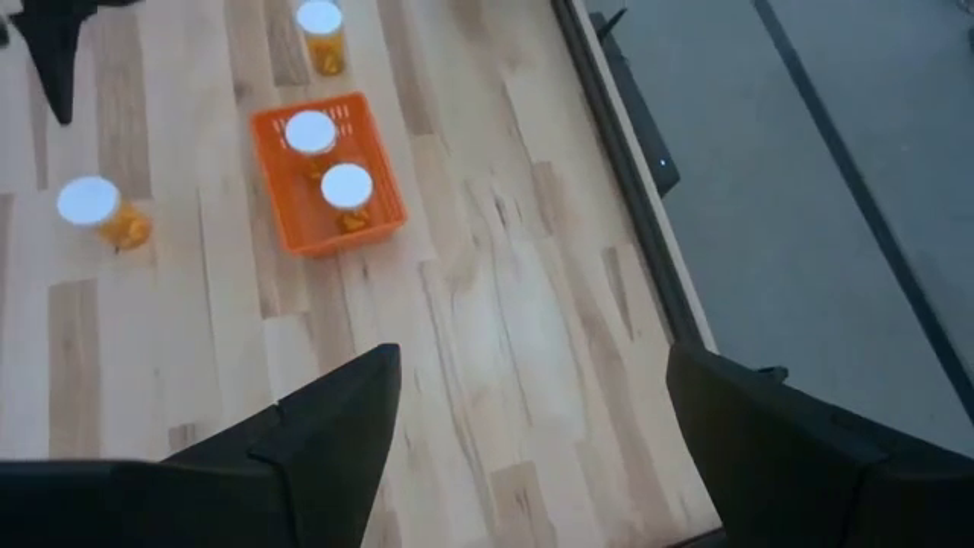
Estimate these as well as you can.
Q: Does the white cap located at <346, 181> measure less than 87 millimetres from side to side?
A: Yes.
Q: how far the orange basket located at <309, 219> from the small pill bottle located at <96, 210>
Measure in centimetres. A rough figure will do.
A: 17 centimetres.
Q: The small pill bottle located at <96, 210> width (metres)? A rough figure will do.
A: 0.04 metres.
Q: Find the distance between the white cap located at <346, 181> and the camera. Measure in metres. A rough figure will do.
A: 0.45 metres.
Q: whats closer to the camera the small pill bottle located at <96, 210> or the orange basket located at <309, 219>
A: The small pill bottle.
